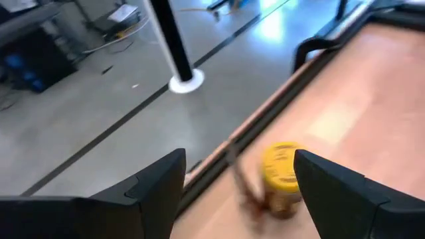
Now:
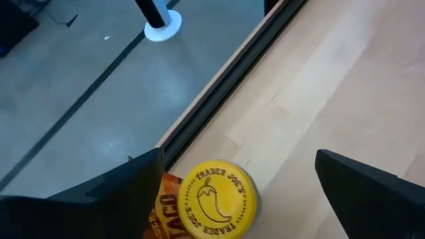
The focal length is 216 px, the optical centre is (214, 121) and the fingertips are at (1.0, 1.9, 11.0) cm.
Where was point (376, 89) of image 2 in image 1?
[383, 129]
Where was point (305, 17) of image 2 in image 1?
[323, 78]
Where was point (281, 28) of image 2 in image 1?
[303, 86]
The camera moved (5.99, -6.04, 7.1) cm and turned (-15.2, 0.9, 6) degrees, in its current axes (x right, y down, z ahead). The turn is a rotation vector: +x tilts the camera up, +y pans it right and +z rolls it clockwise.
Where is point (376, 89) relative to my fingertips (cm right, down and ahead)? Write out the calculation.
Same point in image 1: (383, 129)
Lens distortion: small
Without the rotation = (383, 129) rotated by (15.2, -0.9, -6) degrees = (381, 53)
Parallax in y = 53 - 89 = -36 px
Pixels from centre = 53 - 121 = -68 px
Depth = (focal length * move down - pixels from centre * move ahead) / parallax = (216 * (-6.04) - (-68) * 7.1) / (-36) = (-1304.64 - (-482.8)) / (-36) = -821.84 / (-36) = 22.8 cm
Right of the camera: about 17.4 cm
Down from the camera: about -3.5 cm
From the fingertips = (right, down, depth) - fingertips = (17.4, -3.5, 22.8) - (1.0, 1.9, 11.0) = (16.4, -5.4, 11.8) cm
Between the fingers? no
